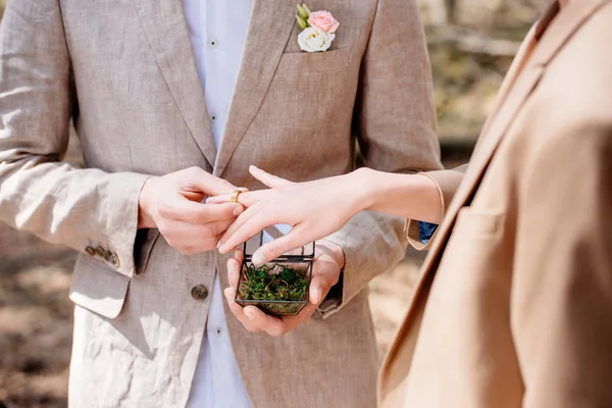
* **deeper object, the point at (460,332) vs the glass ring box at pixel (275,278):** the glass ring box at pixel (275,278)
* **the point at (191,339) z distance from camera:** 1.33 m
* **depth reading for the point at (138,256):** 1.35 m
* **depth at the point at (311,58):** 1.32 m
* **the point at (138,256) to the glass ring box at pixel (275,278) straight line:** 0.17 m
